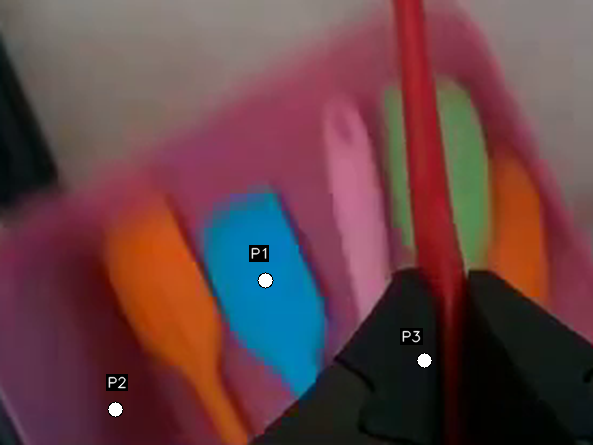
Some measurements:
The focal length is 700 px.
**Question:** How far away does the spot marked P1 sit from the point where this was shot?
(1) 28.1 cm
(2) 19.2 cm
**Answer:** 1

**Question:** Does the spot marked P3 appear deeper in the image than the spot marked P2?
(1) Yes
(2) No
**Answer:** 2

